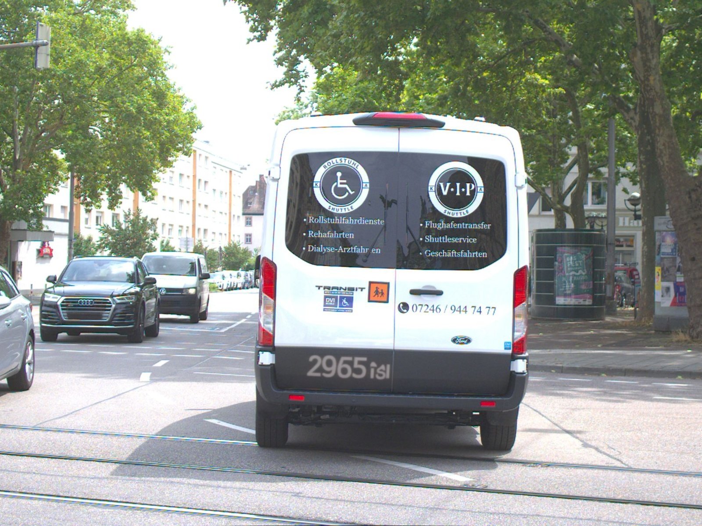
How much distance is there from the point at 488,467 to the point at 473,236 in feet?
5.55

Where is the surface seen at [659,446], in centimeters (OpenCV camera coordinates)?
(257, 152, 1254)

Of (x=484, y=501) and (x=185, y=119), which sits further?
(x=185, y=119)

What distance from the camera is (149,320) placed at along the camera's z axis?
92.0 ft

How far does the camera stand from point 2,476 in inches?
397

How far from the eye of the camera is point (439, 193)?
1014 centimetres

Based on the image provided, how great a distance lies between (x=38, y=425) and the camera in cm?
1327

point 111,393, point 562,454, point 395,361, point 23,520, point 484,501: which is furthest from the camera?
point 111,393

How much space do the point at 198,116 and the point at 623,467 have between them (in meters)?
61.6

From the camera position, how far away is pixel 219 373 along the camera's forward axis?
20.0m

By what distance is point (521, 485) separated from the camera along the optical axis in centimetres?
993

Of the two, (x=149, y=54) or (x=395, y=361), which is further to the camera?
(x=149, y=54)

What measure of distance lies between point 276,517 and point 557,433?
5417mm

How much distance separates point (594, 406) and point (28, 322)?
6153 millimetres

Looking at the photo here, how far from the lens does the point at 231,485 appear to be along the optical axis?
9716 millimetres

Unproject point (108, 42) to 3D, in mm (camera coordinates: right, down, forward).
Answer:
(-10821, -9779, 66941)

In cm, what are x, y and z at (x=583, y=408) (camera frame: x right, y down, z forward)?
(252, 157, 1634)

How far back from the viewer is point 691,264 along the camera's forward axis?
35.7 m

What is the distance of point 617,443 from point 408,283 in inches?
134

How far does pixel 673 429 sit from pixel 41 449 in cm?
595

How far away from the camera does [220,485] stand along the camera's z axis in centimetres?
969

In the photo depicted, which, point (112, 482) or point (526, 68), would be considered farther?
point (526, 68)

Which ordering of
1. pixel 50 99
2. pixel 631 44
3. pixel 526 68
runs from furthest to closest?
1. pixel 50 99
2. pixel 526 68
3. pixel 631 44
